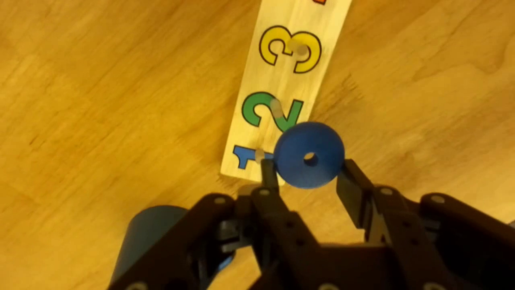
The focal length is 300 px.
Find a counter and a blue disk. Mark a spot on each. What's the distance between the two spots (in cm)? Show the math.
Counter: pixel (120, 101), depth ~ 21.6 cm
Blue disk: pixel (295, 156), depth ~ 16.4 cm
Difference across the image ~ 12.8 cm
Depth difference = 21.6 - 16.4 = 5.2 cm
Total distance = sqrt(difference across the image**2 + depth difference**2) = sqrt(12.8**2 + 5.2**2) = 13.8 cm
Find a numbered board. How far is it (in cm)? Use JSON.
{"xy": [287, 82], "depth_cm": 21.4}
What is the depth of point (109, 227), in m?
0.266
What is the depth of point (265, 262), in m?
0.107
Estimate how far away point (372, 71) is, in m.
0.214
